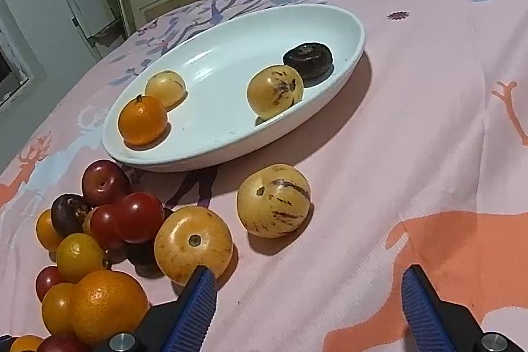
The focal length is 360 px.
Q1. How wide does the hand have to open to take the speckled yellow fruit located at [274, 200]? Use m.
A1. 0.04 m

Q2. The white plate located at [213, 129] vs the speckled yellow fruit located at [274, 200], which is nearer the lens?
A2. The speckled yellow fruit

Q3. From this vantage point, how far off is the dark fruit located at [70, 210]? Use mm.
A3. 229 mm

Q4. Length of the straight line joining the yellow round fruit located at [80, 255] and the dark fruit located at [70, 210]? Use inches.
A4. 2 in

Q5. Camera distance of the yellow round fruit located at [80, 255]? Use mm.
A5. 195 mm

